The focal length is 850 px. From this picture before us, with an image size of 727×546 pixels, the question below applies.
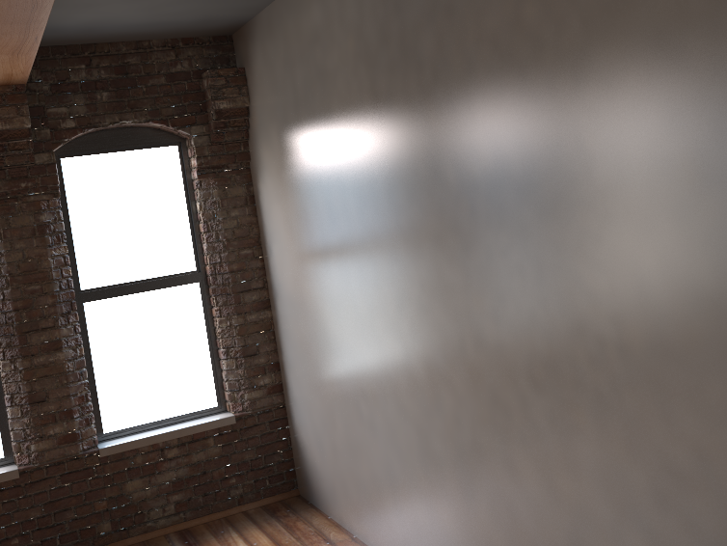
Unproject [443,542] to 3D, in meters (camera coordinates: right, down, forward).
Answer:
(0.40, 1.35, 4.38)

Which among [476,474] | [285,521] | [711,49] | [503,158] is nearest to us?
[711,49]

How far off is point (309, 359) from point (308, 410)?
0.41 metres

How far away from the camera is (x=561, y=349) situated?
3.21 m

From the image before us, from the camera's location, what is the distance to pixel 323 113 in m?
4.81

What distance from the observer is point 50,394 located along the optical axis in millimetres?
5642

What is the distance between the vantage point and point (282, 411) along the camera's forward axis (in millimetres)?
6330

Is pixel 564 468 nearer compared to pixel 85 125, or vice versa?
pixel 564 468

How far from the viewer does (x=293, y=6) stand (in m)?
4.94

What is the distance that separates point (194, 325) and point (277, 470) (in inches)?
48.0

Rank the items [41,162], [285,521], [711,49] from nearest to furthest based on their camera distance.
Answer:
[711,49], [41,162], [285,521]

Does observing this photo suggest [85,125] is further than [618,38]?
Yes

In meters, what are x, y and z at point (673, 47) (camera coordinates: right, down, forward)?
(0.90, -0.65, 2.46)

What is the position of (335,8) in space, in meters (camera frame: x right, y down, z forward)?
(-0.15, -1.40, 4.44)

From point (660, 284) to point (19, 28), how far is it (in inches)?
119

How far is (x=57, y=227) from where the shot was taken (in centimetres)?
567

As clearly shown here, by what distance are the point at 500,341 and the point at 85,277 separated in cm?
342

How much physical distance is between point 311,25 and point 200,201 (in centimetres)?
184

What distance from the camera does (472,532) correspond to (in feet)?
13.4

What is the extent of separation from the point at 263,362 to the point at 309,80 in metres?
2.25

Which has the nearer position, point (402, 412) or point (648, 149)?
point (648, 149)

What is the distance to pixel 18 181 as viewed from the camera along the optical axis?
5472mm

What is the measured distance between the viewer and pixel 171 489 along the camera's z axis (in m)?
6.00
